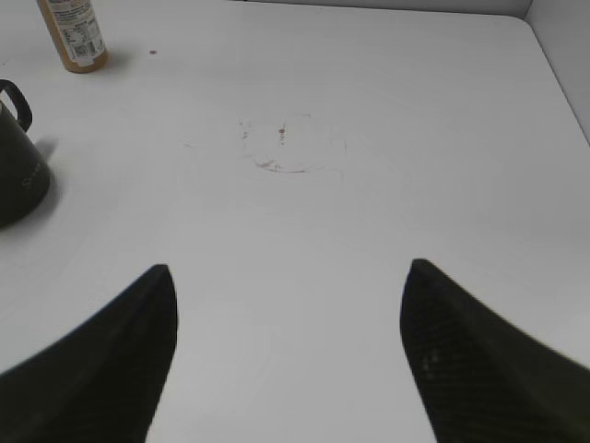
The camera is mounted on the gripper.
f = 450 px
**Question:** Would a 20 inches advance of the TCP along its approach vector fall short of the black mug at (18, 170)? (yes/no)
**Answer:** no

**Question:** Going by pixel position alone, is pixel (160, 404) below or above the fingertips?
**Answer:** below

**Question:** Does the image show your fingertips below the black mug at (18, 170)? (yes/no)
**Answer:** yes

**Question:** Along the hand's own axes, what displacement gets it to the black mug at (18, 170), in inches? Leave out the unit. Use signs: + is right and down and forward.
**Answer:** [-8.4, 2.1, 9.8]

